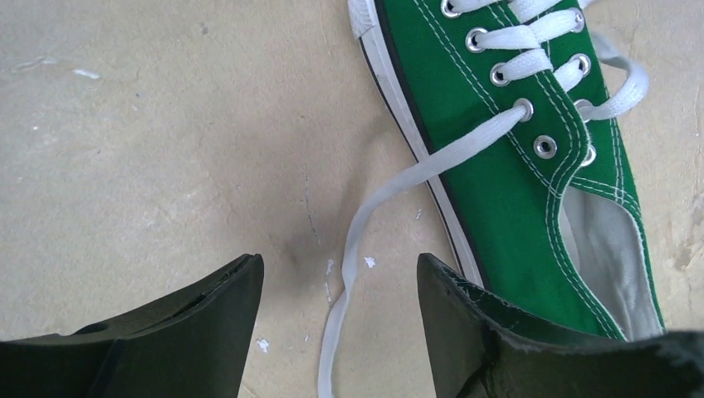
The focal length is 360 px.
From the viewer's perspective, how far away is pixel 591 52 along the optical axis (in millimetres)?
137

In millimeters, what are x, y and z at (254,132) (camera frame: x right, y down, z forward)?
(-49, -33, 170)

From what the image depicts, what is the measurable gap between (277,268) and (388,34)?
0.122 meters

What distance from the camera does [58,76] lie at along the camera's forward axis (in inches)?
5.92

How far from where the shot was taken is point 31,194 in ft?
0.508

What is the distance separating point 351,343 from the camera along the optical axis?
197mm

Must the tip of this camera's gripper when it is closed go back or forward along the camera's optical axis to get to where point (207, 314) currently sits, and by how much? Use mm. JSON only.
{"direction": "back", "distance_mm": 57}

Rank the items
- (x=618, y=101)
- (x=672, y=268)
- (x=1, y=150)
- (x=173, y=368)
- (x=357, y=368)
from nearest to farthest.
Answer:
(x=173, y=368)
(x=618, y=101)
(x=1, y=150)
(x=357, y=368)
(x=672, y=268)

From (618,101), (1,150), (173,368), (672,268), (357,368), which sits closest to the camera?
(173,368)

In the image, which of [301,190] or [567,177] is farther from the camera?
[301,190]

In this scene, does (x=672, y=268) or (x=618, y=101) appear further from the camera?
(x=672, y=268)

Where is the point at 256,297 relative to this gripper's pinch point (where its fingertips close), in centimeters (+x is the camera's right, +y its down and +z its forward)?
(-3.2, 1.2, -1.0)

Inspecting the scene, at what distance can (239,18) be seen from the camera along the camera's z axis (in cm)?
16.1

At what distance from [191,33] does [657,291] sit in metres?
0.317

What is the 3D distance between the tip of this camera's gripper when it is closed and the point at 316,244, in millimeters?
38

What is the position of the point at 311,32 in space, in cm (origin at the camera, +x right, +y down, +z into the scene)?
(-2.2, -8.0, 16.8)

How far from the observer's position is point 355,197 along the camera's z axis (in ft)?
0.605

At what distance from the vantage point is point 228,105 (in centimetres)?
16.6

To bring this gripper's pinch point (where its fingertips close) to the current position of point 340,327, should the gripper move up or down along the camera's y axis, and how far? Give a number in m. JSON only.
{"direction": "down", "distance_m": 0.043}

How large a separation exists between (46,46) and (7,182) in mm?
61

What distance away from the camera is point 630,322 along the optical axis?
0.487ft

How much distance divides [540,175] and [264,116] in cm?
12.5

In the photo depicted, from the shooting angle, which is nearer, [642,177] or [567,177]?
[567,177]

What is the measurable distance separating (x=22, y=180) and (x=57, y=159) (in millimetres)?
17

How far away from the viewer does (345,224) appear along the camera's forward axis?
186 mm

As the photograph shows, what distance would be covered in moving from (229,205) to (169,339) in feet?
0.347

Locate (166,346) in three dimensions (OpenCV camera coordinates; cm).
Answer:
(-3.9, 2.9, 7.2)
